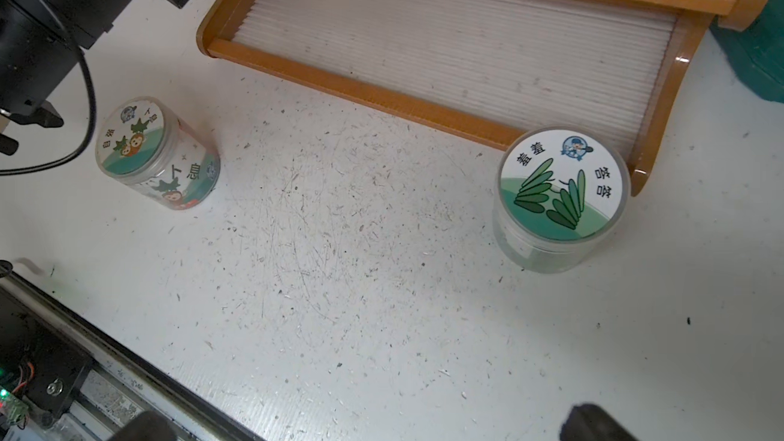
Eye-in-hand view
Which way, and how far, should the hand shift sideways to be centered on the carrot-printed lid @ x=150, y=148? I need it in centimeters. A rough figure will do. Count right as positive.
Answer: -20
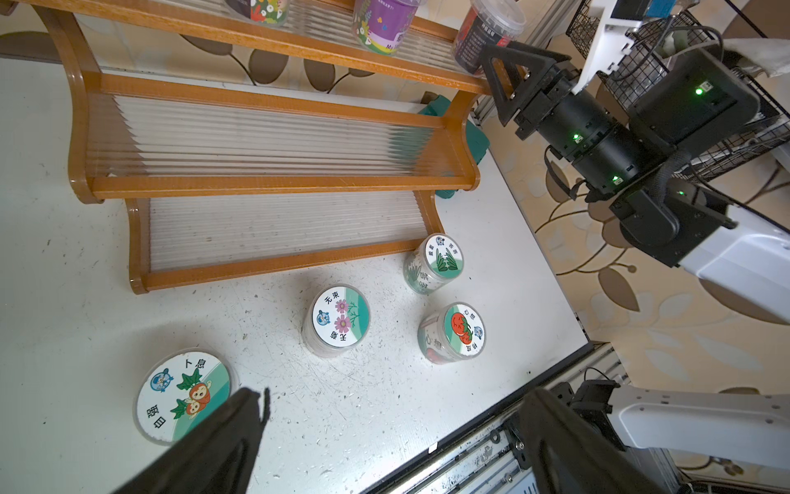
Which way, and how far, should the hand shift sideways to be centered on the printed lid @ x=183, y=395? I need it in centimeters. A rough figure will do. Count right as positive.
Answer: -21
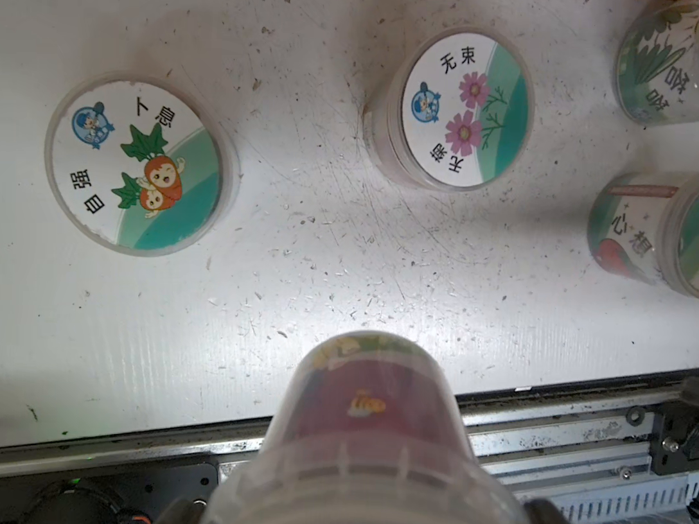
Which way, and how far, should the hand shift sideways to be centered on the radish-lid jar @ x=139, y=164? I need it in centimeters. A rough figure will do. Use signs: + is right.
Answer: -11
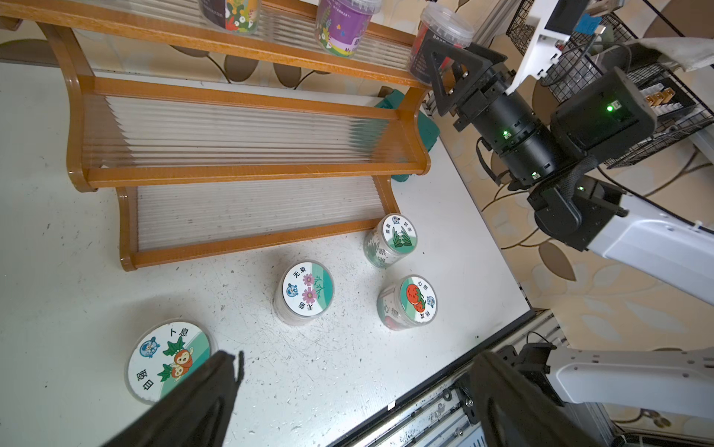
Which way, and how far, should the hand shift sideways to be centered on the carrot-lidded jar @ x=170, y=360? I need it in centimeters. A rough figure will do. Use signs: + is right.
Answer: -21
